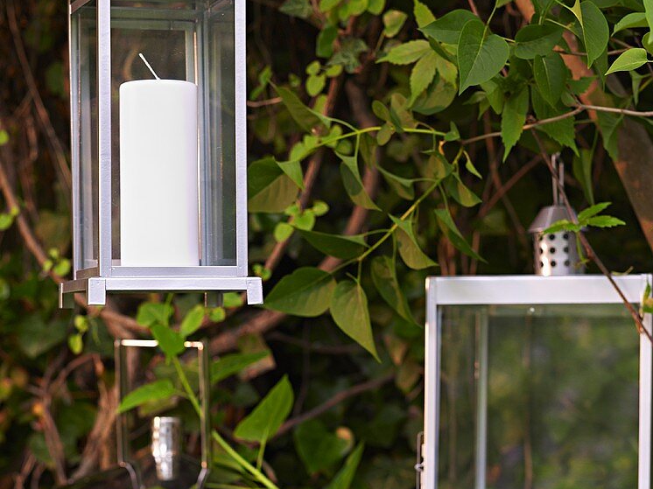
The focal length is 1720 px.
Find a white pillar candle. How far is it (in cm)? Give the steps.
Pixel: (160, 173)
Edges: (157, 80), (160, 265)
Span in pixels = sqrt((160 - 157)^2 + (265 - 80)^2) = 185 px
Real span: about 14.0 cm
Depth = focal length * real span / span in pixels = 1720 * 14.0 / 185 = 130.2 cm
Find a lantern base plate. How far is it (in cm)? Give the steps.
Pixel: (157, 282)
Edges: (59, 289), (260, 284)
Span in pixels = sqrt((260 - 59)^2 + (289 - 284)^2) = 201 px
Real span: about 14.9 cm
Depth = focal length * real span / span in pixels = 1720 * 14.9 / 201 = 127.5 cm
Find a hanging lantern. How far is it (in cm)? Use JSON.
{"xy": [545, 478], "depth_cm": 164.6}
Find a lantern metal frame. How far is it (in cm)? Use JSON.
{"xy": [427, 467], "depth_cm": 160.8}
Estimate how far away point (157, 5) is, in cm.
131.9
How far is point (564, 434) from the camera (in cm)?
164.2
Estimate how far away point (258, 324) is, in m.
1.992
